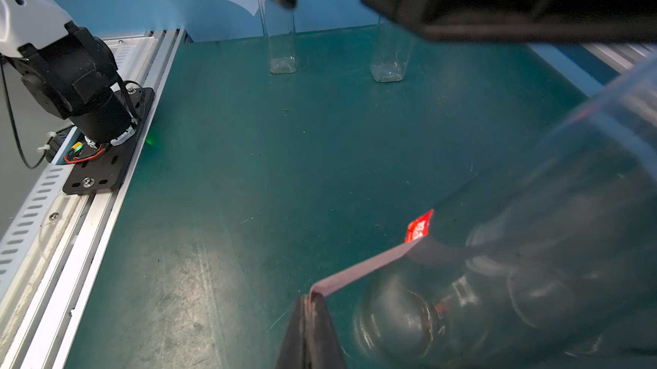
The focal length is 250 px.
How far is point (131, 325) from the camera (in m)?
0.255
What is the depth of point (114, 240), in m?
0.308
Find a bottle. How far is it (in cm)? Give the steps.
Position in the image: (282, 47)
Edges: (263, 32), (294, 27)
Apparent size = √((294 - 263)² + (32 - 27)²) = 31 px
Real size ≈ 5.3 cm
Depth = focal length × real size / apparent size = 250 × 5.3 / 31 = 42.7 cm
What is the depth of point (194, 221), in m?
0.319
